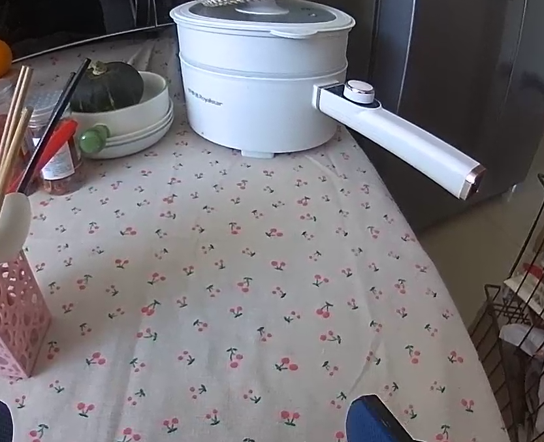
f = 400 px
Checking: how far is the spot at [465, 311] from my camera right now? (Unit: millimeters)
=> Approximately 757 mm.
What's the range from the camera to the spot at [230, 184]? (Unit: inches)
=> Around 18.7 in.
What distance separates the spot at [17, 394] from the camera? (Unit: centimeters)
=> 24.2 cm, roughly.
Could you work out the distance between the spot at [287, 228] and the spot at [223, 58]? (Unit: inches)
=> approx 8.1 in
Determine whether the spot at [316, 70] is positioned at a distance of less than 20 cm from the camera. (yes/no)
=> No
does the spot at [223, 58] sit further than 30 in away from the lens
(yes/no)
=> No
